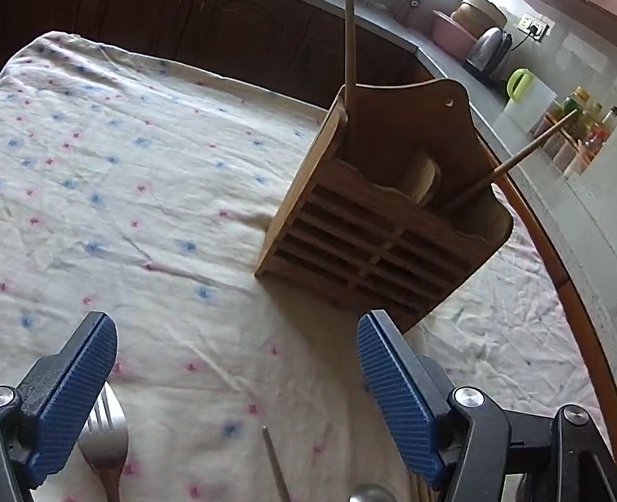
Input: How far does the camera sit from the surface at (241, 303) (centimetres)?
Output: 28.5 centimetres.
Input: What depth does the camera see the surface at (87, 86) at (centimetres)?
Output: 35.5 centimetres.
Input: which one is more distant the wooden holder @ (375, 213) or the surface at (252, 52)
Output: The surface at (252, 52).
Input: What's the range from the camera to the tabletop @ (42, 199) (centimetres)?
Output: 25.1 centimetres.
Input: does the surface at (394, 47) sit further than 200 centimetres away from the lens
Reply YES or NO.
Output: NO.
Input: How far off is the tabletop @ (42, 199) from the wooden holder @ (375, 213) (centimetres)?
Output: 23.7 centimetres.
